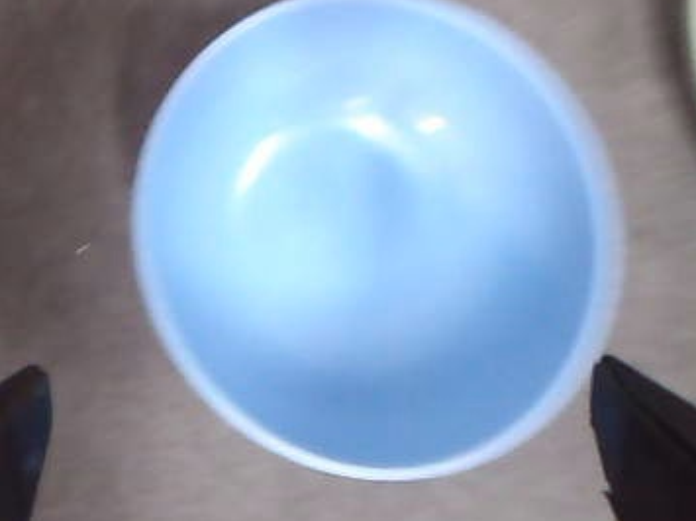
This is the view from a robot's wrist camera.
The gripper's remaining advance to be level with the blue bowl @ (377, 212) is 16.2 centimeters.
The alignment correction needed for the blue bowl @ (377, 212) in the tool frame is 1.6 centimeters to the right and 4.2 centimeters down.
